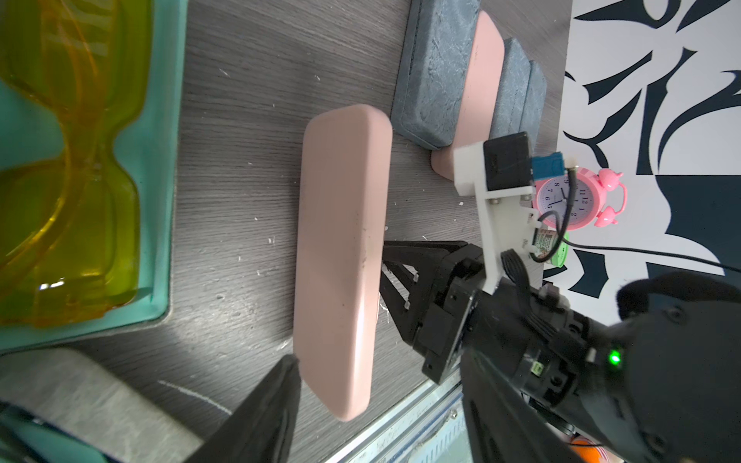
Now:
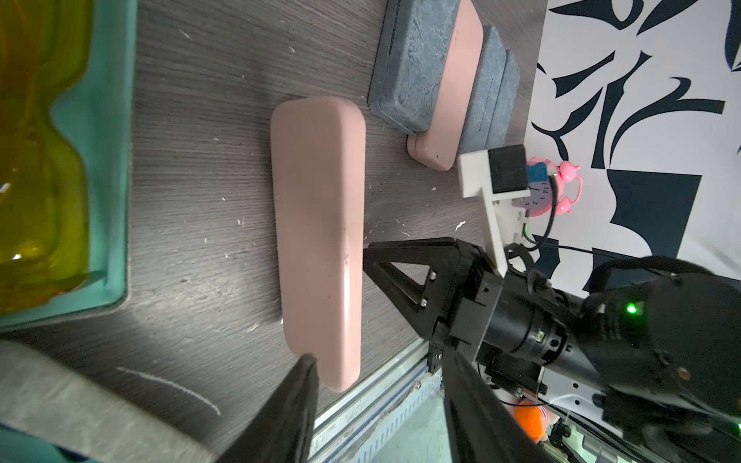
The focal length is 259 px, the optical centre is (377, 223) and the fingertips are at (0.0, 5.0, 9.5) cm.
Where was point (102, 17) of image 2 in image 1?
[156, 63]
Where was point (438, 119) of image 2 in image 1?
[461, 132]
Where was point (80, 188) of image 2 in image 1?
[133, 213]
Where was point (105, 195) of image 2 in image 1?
[153, 218]
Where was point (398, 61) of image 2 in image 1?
[418, 80]
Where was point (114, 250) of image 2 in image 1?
[159, 269]
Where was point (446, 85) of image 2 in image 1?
[468, 99]
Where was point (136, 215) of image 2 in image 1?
[179, 236]
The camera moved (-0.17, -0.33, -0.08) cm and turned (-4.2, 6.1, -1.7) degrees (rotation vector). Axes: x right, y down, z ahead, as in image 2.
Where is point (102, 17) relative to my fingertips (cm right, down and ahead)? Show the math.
Match in image 1: (156, 63)
Lens distortion: small
Without the rotation = (156, 63) rotated by (4.2, -6.1, 1.7) degrees = (95, 7)
Disparity in y = 7 − 17 = -10 px
Pixels from centre = 7 − 223 = -216 px
Depth = (focal length × move down − pixels from centre × move ahead) ÷ disparity = (259 × (-0.33) − (-216) × (-0.08)) ÷ (-10) = (-85.47 − 17.28) ÷ (-10) = -102.75 ÷ (-10) = 10.3 cm
Right of the camera ≈ -11.0 cm
Down from the camera ≈ -7.6 cm
From the fingertips = (right, down, depth) − fingertips = (-11.0, -7.6, 10.3) − (0.0, 5.0, 9.5) = (-11.0, -12.6, 0.8) cm
If I closed now, would that point be between the fingertips? no
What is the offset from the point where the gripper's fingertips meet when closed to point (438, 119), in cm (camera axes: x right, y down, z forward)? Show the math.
Match in image 1: (461, 132)
Lens distortion: small
Without the rotation = (461, 132) rotated by (4.2, -6.1, 1.7) degrees = (436, 115)
Disparity in y = 115 − 119 = -4 px, too small to triangulate
Depth by eye ≈ 27.0 cm
Right of the camera ≈ 6.3 cm
Down from the camera ≈ -10.1 cm
From the fingertips = (right, down, depth) − fingertips = (6.3, -10.1, 27.0) − (0.0, 5.0, 9.5) = (6.3, -15.1, 17.5) cm
If I closed now, would that point be between the fingertips? no
